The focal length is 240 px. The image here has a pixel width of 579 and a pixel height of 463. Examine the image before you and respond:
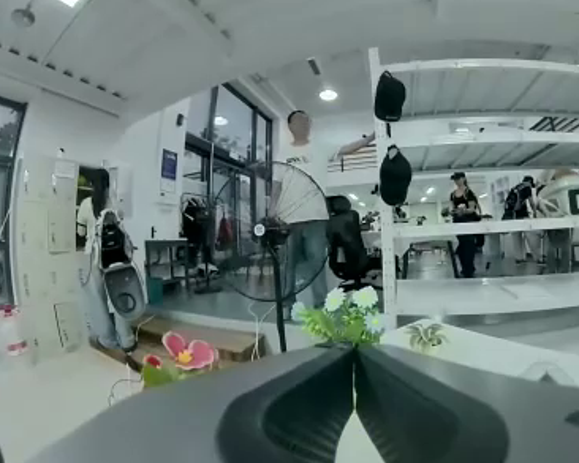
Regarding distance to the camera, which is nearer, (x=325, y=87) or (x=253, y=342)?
(x=253, y=342)

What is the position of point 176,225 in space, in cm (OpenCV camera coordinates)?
(-185.4, -10.2, 391.4)

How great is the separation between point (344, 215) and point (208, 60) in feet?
6.841

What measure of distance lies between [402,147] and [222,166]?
4.968 meters

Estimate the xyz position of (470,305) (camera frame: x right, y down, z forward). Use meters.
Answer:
(0.760, 0.331, 0.803)

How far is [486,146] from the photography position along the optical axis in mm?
858

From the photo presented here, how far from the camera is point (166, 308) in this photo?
2.600m

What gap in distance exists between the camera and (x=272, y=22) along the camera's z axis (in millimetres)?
1774

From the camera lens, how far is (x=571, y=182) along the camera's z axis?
678mm

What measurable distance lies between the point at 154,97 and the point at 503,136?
3.438 meters

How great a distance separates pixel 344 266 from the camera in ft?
7.488

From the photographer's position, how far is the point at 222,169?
5.422 m

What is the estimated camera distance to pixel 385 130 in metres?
1.006

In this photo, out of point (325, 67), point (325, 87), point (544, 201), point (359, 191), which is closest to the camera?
point (544, 201)

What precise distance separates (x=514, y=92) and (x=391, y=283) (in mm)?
1420

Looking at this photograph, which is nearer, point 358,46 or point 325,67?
point 358,46

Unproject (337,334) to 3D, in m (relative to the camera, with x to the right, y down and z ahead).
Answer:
(0.065, 0.150, 0.325)

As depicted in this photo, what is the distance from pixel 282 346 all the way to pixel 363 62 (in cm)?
592.8

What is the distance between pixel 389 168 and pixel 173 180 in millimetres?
3775

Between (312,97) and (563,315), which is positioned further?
(312,97)

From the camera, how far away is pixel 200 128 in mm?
4741

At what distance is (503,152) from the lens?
0.921 metres

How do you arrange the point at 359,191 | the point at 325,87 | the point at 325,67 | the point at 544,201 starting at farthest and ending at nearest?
1. the point at 359,191
2. the point at 325,87
3. the point at 325,67
4. the point at 544,201
